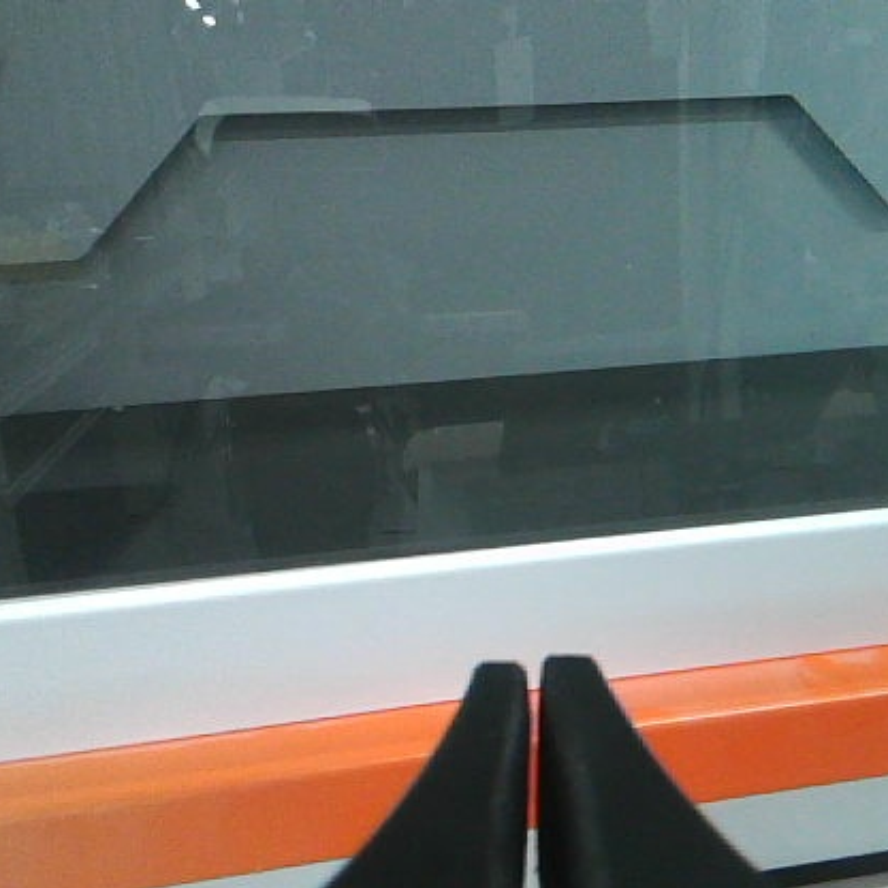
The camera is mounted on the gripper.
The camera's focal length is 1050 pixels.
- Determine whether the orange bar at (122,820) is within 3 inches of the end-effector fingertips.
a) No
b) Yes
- a
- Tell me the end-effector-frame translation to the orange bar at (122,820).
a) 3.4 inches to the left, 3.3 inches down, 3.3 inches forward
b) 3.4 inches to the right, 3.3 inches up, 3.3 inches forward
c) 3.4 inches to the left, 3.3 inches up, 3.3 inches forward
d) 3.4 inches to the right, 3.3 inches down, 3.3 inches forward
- a
